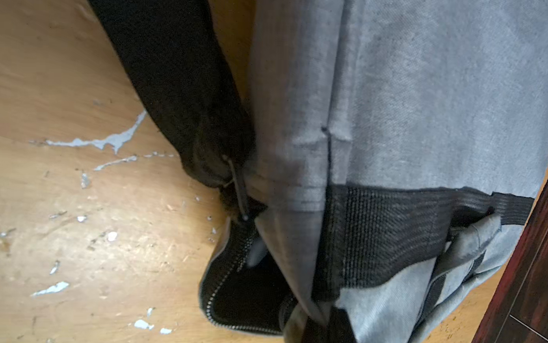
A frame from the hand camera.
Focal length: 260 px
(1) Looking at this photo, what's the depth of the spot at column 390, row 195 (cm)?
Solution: 9.8 centimetres
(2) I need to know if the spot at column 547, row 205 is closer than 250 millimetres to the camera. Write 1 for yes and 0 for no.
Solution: 0
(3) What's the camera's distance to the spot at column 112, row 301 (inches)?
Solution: 6.2 inches
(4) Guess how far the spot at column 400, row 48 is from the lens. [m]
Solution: 0.083 metres
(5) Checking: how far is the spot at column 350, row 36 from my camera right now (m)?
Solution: 0.073 metres
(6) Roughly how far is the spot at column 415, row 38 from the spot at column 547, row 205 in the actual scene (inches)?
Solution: 33.2 inches
